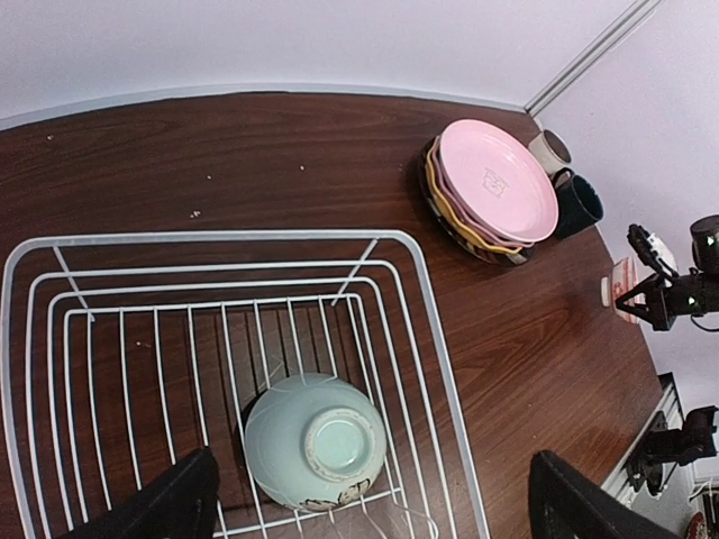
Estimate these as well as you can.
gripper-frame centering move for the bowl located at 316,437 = 3.8 cm to the left; 10.8 cm down.
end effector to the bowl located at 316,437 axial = 11.1 cm.
